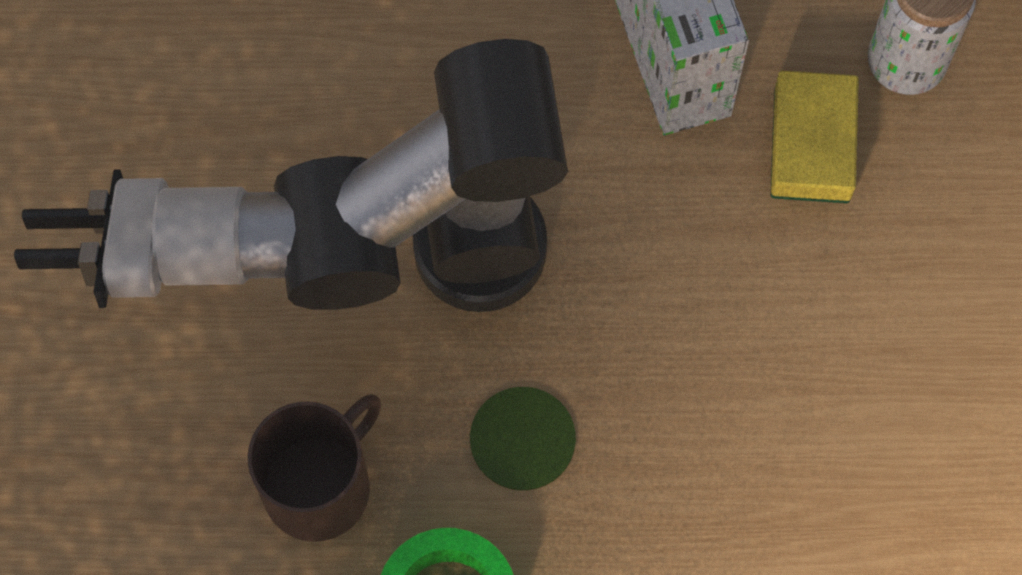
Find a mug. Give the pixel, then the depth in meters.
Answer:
(312, 467), 1.869 meters

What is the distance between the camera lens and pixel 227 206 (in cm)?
171.1

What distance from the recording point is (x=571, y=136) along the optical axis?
77.44 inches

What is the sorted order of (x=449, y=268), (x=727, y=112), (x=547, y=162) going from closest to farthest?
(x=547, y=162) < (x=449, y=268) < (x=727, y=112)

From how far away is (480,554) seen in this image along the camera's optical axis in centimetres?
180.1

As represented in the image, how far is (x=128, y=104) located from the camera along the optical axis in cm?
197.7

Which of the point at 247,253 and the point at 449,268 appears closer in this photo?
the point at 247,253

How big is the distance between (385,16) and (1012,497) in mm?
680

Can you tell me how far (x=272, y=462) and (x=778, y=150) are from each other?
50.0cm

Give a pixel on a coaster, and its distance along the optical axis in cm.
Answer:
(523,438), 187.7 cm

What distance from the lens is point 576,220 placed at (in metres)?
1.94

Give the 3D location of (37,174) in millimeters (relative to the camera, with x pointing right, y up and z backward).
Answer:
(-408, 97, -1956)

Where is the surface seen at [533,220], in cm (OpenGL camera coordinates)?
(1.8, 5.4, -183.6)

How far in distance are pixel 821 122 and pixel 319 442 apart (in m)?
0.50

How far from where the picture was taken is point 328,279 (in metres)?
1.69

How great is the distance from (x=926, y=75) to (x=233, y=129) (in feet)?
1.96

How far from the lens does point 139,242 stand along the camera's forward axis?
171.6 centimetres

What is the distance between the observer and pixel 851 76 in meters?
1.95
